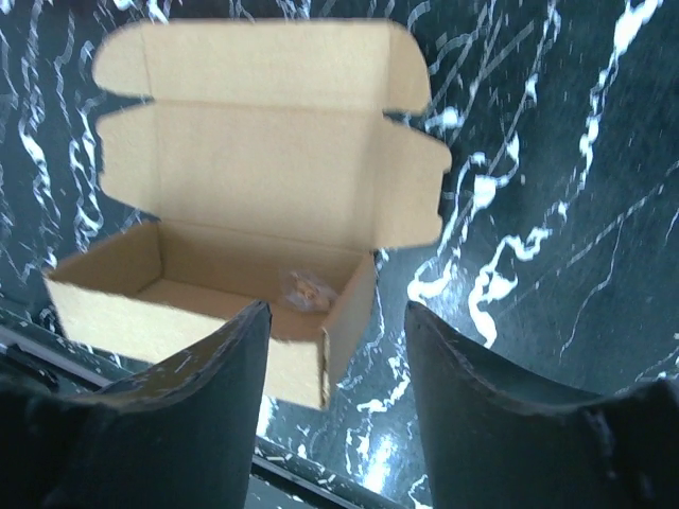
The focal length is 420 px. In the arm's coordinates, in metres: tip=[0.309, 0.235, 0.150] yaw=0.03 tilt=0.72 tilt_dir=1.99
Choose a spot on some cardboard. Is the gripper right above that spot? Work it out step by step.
Cardboard: at (267, 159)
Going straight down, the gripper lands at: (406, 245)
Error right in the image ≈ -0.097 m
Error up in the image ≈ 0.056 m
Image right, in the arm's axes = (cos(yaw), sin(yaw)) = (cos(0.03), sin(0.03)) = (1.000, 0.030)
Image up, in the arm's axes = (-sin(yaw), cos(yaw)) = (-0.030, 1.000)
Move = error right × image right + error up × image up = -0.097 × (1.000, 0.030) + 0.056 × (-0.030, 1.000) = (-0.099, 0.053) m
Goal = tip + move = (0.309, 0.235) + (-0.099, 0.053) = (0.210, 0.288) m
Length of the move = √((-0.099)² + 0.053²) = 0.112 m
Lined up (within 0.02 m)? 0.112 ≥ 0.02, so no
